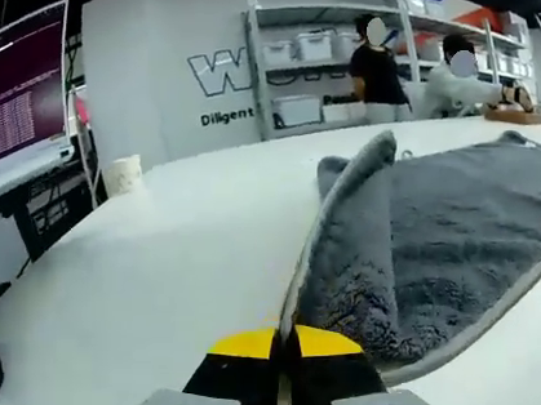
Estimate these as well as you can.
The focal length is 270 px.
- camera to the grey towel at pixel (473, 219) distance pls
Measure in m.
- From where the picture was taken, the grey towel at pixel (473, 219) is about 0.19 m away.
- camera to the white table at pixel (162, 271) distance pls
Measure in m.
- The white table at pixel (162, 271) is at a depth of 0.22 m.
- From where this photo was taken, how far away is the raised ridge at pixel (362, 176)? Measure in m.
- The raised ridge at pixel (362, 176) is at a depth of 0.26 m.
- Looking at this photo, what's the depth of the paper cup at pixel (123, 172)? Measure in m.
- From where the picture was taken, the paper cup at pixel (123, 172) is about 0.60 m away.
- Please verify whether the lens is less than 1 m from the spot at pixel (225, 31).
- no
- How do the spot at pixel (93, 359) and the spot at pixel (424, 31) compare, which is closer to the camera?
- Between the spot at pixel (93, 359) and the spot at pixel (424, 31), the one more in the foreground is the spot at pixel (93, 359).
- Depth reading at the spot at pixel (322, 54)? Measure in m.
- The spot at pixel (322, 54) appears at a camera distance of 2.03 m.
